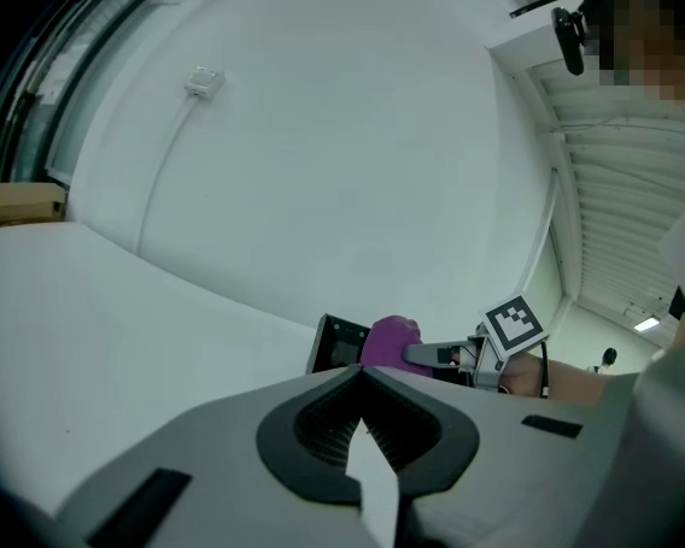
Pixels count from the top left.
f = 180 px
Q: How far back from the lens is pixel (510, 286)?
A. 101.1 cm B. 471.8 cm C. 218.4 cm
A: A.
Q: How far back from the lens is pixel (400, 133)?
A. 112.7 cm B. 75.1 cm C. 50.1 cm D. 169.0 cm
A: C.
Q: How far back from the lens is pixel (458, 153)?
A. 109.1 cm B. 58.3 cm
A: B.
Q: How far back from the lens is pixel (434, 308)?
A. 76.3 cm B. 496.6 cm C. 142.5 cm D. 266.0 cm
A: A.
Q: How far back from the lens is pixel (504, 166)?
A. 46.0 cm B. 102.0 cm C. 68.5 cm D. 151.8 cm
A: C.
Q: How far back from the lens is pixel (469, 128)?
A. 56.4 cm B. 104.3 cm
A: A.
